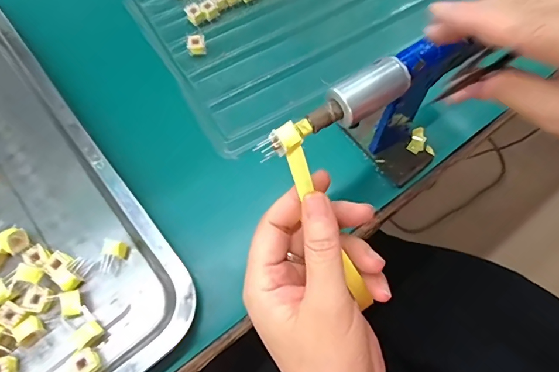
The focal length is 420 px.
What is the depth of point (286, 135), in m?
0.22
